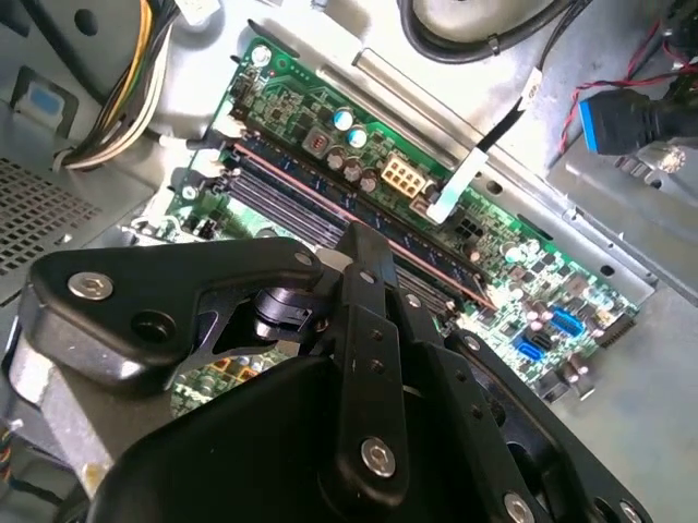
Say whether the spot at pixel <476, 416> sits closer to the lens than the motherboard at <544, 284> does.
yes
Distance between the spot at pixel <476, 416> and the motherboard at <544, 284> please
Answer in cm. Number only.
17.1
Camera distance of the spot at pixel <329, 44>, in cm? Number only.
18.5
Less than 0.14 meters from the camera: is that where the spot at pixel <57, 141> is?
no
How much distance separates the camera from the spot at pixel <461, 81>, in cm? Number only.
19.9
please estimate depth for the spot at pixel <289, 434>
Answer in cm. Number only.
6.8
